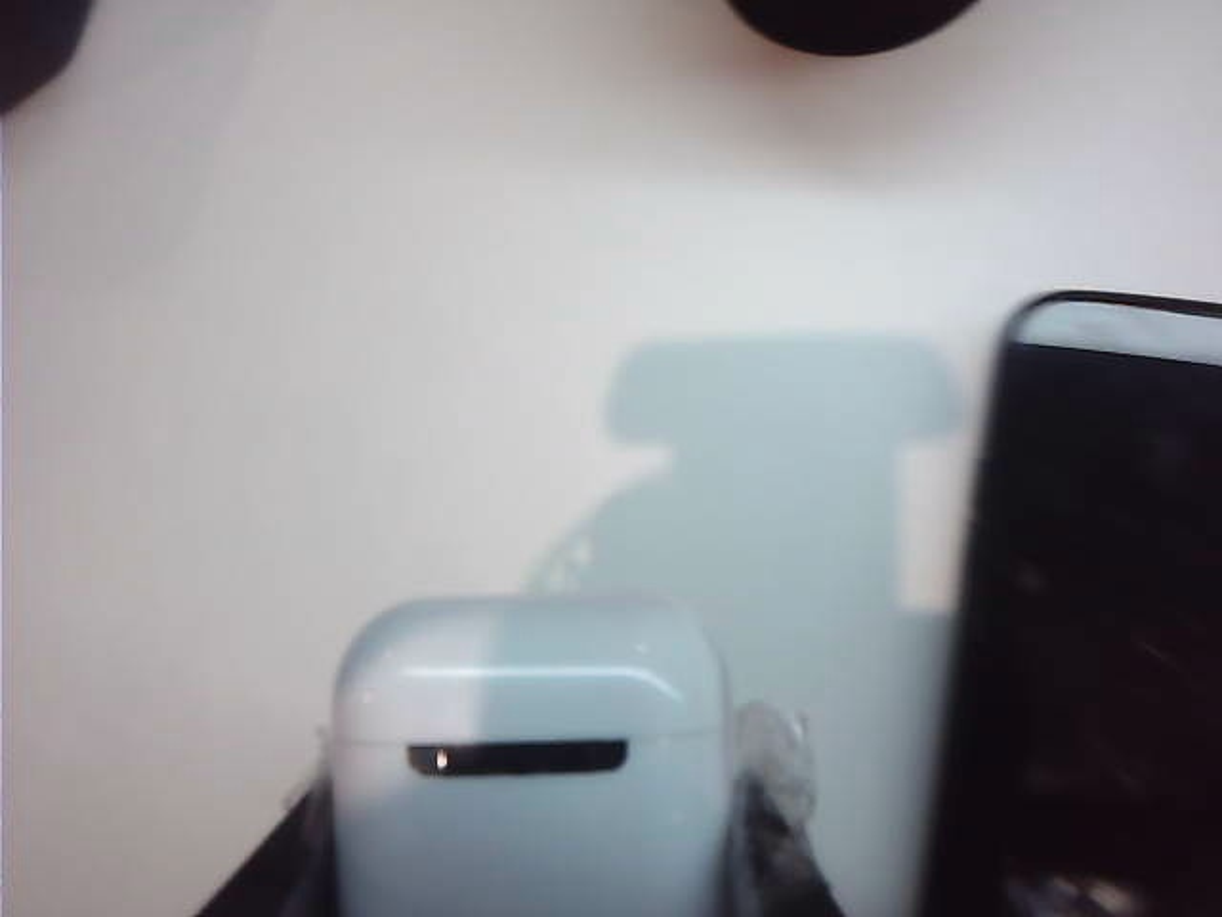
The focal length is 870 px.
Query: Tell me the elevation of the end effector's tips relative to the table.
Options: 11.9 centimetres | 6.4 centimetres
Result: 11.9 centimetres
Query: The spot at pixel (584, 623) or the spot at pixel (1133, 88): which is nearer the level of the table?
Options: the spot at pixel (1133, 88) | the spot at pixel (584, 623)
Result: the spot at pixel (1133, 88)
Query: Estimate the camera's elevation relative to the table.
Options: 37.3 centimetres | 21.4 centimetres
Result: 21.4 centimetres
